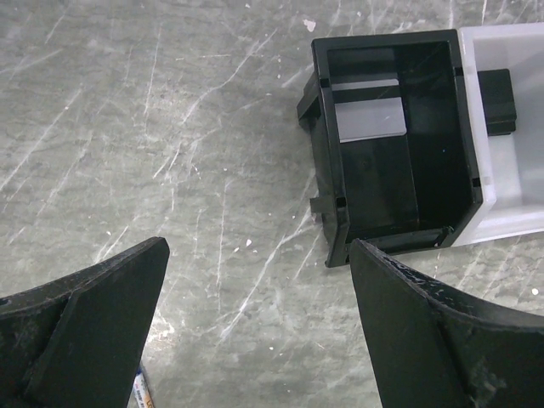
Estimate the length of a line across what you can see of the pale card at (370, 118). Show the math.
True size ≈ 3.7 cm
Edges: (368, 100), (372, 137)
Size in the image = √((372 - 368)² + (137 - 100)²) = 37 px
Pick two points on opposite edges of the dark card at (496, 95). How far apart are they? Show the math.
True size ≈ 6.6 cm
Edges: (493, 71), (503, 134)
Size in the image = √((503 - 493)² + (134 - 71)²) = 64 px
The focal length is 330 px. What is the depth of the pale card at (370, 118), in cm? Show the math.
Distance = focal length × true size / size in the image = 330 × 3.7 / 37 = 33.0 cm
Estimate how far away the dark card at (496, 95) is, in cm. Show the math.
Distance = focal length × true size / size in the image = 330 × 6.6 / 64 = 34.0 cm
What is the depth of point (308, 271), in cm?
32.0
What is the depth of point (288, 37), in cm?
32.5
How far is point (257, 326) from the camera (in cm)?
31.2
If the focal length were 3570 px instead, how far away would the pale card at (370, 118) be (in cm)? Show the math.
Distance = focal length × true size / size in the image = 3570 × 3.7 / 37 = 357.0 cm
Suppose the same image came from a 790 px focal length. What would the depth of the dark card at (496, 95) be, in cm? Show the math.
Distance = focal length × true size / size in the image = 790 × 6.6 / 64 = 81.5 cm
